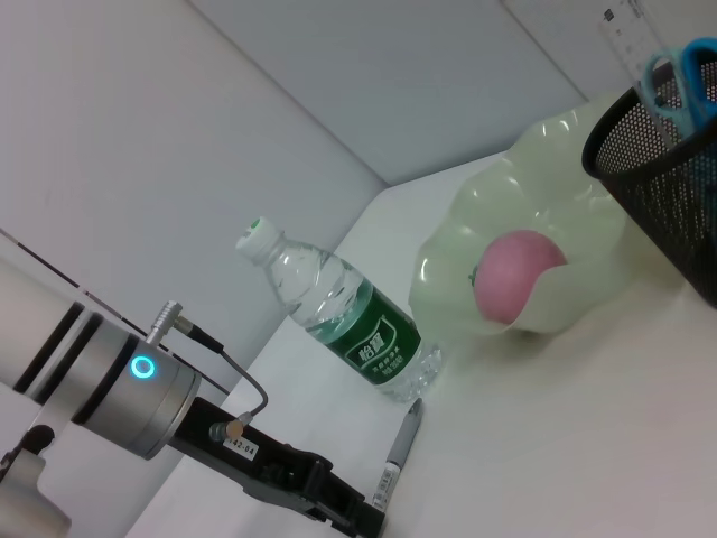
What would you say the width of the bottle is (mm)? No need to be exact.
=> around 57 mm
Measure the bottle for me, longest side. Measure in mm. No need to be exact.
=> around 180 mm
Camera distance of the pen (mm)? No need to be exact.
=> around 471 mm
